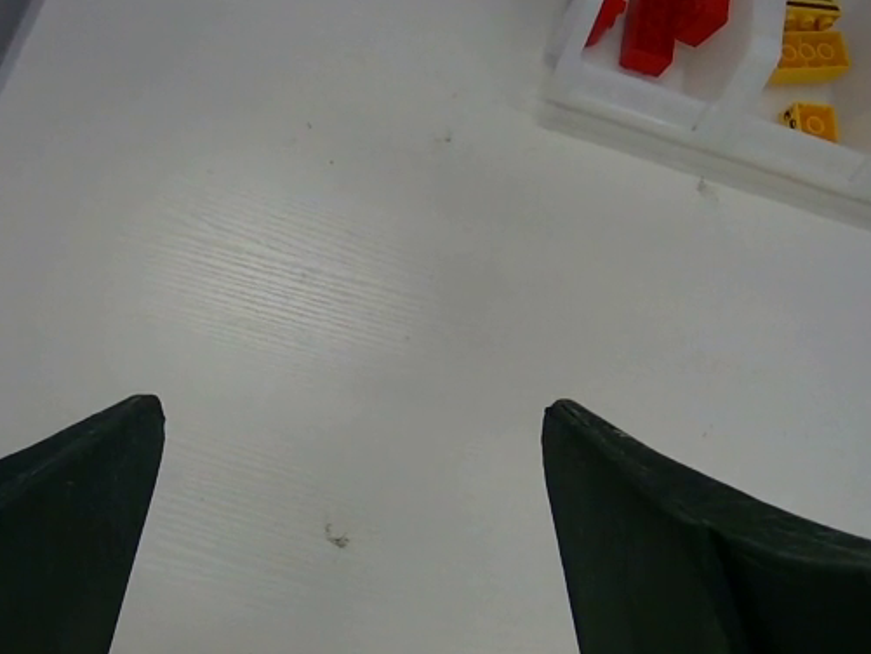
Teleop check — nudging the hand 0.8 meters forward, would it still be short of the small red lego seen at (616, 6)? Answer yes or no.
No.
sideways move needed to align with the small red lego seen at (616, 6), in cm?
Probably 17.4 centimeters to the right.
